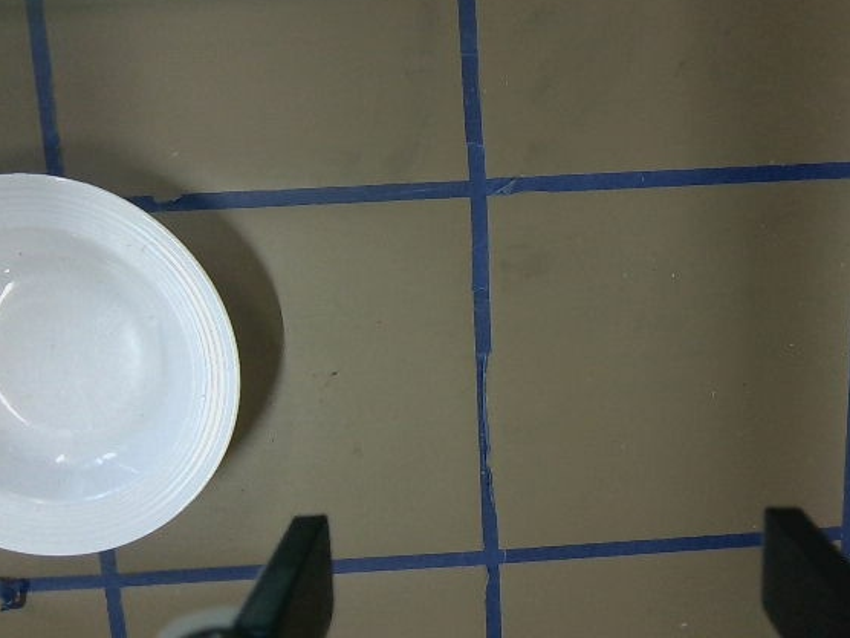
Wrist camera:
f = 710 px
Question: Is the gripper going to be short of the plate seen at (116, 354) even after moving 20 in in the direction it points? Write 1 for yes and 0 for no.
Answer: 0

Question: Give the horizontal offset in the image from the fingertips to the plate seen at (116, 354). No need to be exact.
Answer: 24 cm left

